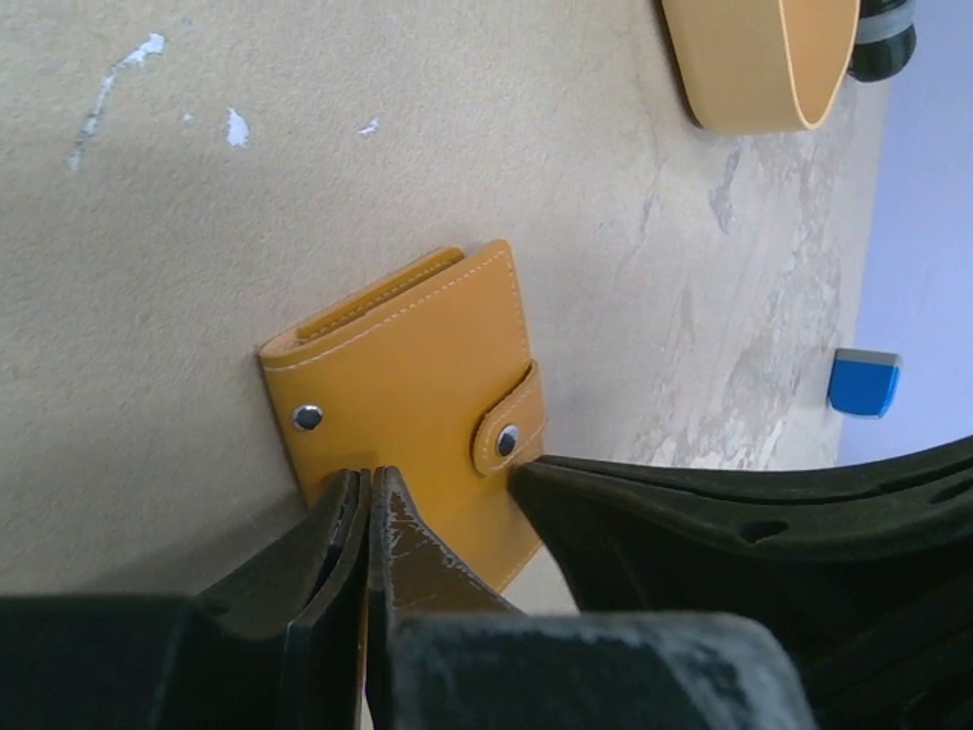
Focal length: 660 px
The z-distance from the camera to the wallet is 6 inches.
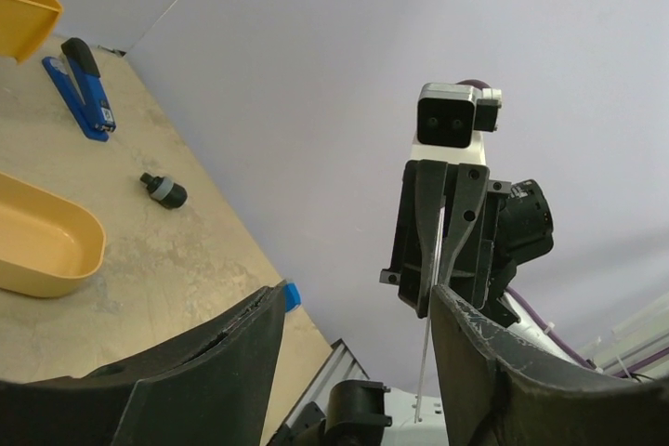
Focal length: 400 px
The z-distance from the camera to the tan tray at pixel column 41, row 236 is 16 inches.
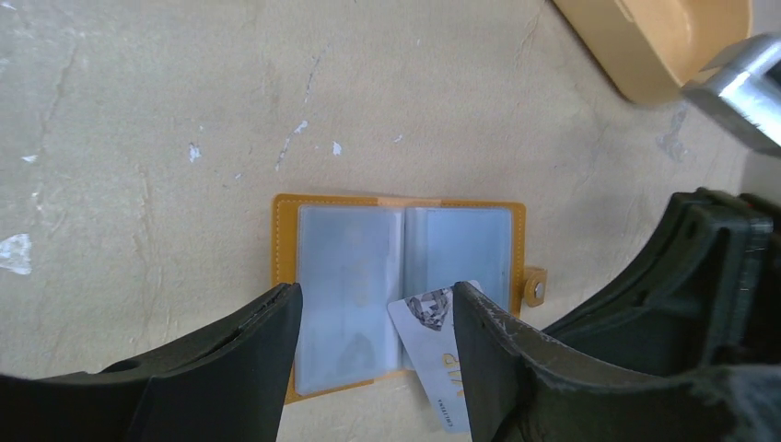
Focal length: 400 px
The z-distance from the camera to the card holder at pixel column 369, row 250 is 8 inches.
